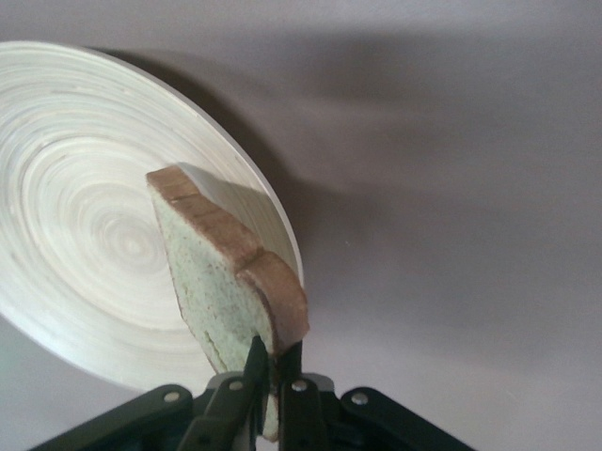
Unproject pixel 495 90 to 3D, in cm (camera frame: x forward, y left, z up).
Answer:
(19.9, -10.6, 7.5)

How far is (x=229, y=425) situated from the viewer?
92 millimetres

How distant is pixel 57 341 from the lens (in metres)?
0.35

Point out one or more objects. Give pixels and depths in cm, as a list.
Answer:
- plate [86, 236]: 29.8 cm
- bread [227, 283]: 15.6 cm

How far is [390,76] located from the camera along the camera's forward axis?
0.678ft

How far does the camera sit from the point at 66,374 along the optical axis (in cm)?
43.9

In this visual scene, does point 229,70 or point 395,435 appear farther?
point 229,70

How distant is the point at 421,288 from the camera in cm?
27.4

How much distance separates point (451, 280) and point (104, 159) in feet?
0.87

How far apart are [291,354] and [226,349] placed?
5.4 cm

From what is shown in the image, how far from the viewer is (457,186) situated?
23.0cm

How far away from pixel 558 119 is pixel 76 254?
1.192 feet

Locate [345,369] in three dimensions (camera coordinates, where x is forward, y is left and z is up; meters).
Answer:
(0.336, -0.039, -0.132)

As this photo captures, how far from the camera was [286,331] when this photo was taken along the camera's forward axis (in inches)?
5.65

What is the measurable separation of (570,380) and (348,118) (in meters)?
0.28

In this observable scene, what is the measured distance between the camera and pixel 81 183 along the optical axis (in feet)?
0.89

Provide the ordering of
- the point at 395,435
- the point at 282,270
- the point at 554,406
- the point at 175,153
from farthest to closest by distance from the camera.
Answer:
the point at 554,406
the point at 175,153
the point at 282,270
the point at 395,435

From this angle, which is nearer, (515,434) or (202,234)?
(202,234)
